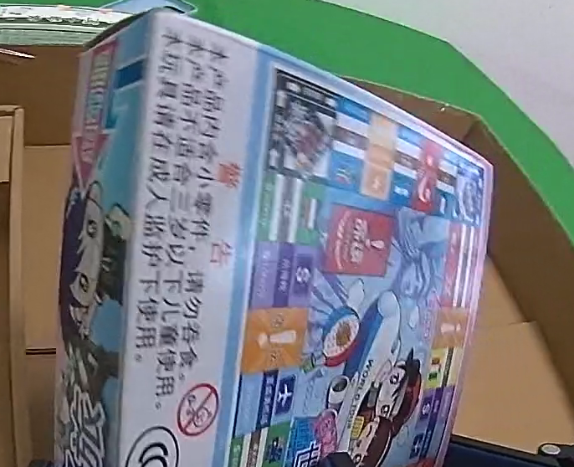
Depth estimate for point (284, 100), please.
About 10.2 centimeters.

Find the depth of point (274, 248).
About 10.1 centimeters.

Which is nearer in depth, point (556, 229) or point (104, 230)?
Point (104, 230).

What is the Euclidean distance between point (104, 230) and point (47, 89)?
About 28.7 centimeters.

